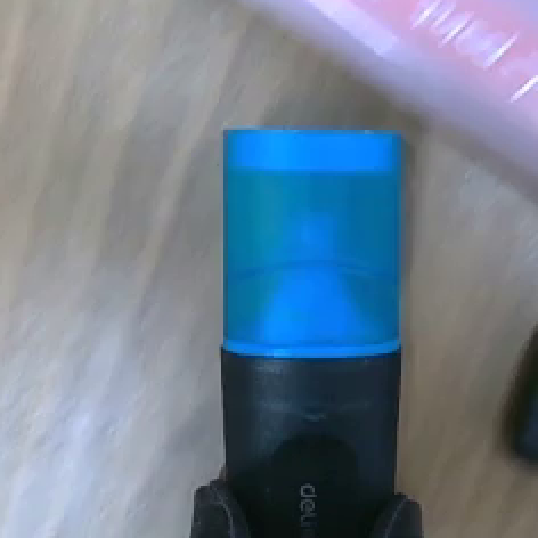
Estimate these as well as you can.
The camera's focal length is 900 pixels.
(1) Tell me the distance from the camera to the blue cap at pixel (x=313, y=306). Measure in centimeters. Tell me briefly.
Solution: Depth: 12.4 centimetres.
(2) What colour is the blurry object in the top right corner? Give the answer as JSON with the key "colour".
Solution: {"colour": "pink"}
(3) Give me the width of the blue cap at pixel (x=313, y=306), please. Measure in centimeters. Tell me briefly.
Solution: It measures about 2.5 centimetres.
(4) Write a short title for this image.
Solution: Capped marker over wooden surface
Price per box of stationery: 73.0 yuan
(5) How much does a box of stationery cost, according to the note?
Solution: A box of stationery costs 73.0 yuan.
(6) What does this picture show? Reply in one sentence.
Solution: A black deli-branded pen or marker with a translucent blue cap is held by a dark gripper above a wood-grain surface, with a blurry pink object in the top right corner.
